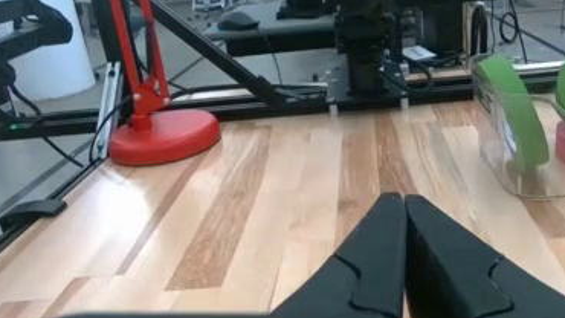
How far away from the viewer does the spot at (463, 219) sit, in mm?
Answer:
433mm
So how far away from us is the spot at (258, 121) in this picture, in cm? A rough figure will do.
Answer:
77cm
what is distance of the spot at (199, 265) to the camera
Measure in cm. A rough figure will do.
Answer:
44cm
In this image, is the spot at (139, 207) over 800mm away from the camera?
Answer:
no
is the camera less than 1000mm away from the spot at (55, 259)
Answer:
yes
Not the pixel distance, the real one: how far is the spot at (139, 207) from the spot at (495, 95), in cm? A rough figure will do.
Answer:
39cm
